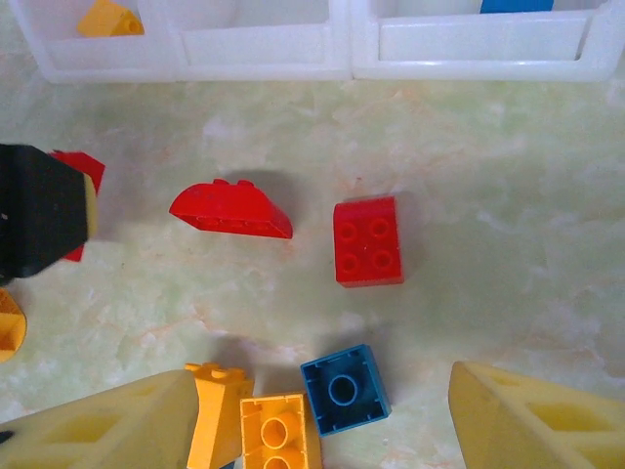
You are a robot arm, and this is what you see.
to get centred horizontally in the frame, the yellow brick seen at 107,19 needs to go right.
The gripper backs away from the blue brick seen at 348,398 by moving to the left.
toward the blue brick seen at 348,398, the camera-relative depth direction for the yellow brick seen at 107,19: closer
